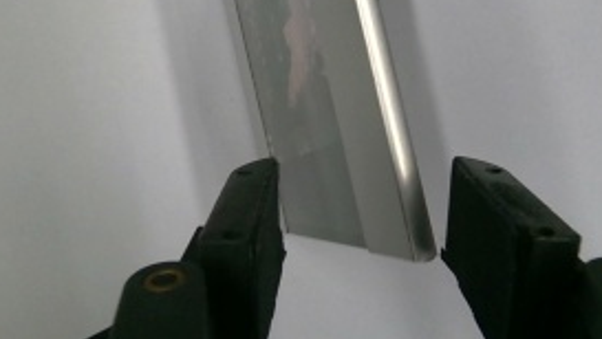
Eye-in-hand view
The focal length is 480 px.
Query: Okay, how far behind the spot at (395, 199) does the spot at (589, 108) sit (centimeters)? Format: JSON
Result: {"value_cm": 15.2}
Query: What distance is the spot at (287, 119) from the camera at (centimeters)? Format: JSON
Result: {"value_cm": 20.5}
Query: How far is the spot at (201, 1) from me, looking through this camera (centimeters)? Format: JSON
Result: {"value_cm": 26.4}
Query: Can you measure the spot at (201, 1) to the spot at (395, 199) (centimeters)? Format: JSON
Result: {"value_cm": 19.4}
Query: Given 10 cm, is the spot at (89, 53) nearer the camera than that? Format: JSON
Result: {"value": false}
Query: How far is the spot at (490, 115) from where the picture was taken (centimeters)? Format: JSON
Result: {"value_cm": 26.6}
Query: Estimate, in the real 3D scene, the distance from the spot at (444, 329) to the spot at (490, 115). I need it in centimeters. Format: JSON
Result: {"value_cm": 12.3}
